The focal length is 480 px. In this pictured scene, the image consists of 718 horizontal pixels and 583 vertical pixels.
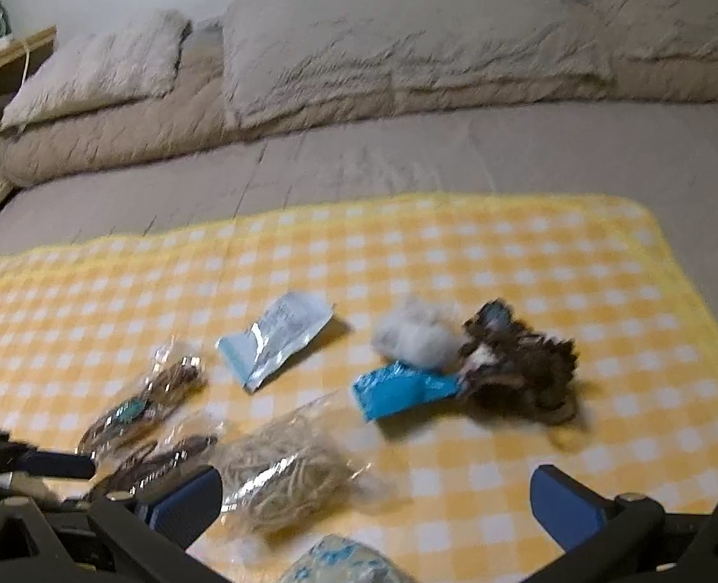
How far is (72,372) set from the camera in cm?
39.9

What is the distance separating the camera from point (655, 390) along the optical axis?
29.6 centimetres

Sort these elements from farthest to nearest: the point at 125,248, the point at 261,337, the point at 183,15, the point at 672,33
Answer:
the point at 183,15
the point at 672,33
the point at 125,248
the point at 261,337

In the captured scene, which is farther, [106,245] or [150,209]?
[150,209]

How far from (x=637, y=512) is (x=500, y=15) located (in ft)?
2.835

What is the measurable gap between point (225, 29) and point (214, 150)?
29.2 centimetres

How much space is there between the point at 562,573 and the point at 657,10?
1.042 m

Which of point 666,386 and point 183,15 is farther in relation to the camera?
point 183,15

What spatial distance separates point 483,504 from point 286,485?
0.383 ft

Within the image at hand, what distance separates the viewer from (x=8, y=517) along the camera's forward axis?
6.6 centimetres

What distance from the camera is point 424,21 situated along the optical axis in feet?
2.416

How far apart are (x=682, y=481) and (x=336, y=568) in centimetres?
22.2

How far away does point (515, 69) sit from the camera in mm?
714

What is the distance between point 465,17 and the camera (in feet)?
2.402

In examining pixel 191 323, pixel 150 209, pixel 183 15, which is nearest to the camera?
pixel 191 323

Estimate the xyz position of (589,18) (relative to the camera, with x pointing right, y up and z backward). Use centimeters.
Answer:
(43.0, 54.6, -74.1)

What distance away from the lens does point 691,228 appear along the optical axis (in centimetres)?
43.5

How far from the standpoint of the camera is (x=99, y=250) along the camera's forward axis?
0.546 metres

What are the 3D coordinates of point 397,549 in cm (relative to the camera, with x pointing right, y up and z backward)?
(2.1, -14.4, -24.0)

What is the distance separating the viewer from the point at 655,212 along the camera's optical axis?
463mm

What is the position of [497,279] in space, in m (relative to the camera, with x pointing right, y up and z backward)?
(0.122, 0.012, -0.411)

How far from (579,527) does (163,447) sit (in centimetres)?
30.9

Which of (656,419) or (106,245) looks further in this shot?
(106,245)
